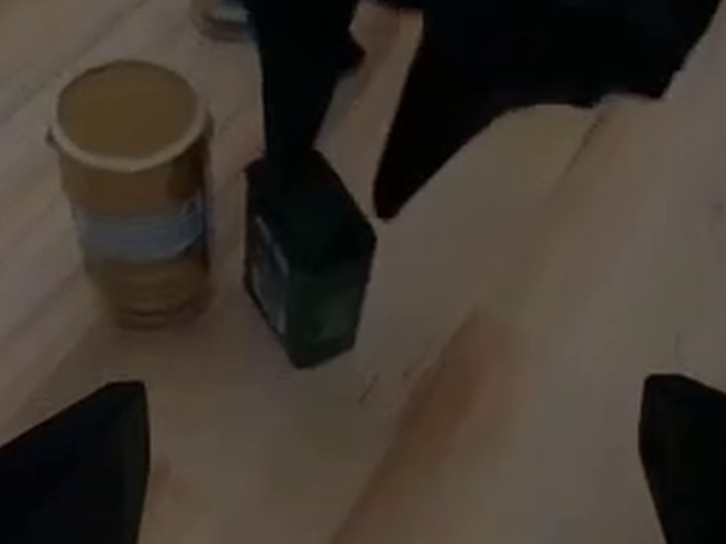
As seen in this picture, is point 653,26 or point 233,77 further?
point 233,77

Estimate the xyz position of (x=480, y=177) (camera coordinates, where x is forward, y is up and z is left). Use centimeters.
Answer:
(48.2, 5.0, -6.1)

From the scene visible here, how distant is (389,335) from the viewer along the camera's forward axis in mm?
423

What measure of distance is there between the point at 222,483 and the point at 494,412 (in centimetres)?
12.2

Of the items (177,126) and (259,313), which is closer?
(177,126)

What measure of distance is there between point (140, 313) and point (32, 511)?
0.34 metres

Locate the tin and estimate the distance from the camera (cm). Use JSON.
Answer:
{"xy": [310, 264], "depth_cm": 34.7}

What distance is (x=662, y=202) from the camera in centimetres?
48.5

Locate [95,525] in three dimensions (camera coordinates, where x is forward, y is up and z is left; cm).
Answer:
(8.5, -2.4, 2.5)

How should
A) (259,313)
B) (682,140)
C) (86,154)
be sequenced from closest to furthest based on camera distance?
(86,154) → (259,313) → (682,140)

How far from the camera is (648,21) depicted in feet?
0.75

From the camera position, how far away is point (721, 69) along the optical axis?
0.55 metres

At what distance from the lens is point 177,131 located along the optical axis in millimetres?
332

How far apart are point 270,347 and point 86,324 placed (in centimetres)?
8.4

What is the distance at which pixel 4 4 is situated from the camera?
0.52 m

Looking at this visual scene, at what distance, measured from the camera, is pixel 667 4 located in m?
0.23

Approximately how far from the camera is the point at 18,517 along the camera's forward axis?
69 millimetres

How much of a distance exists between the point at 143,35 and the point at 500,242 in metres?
0.23
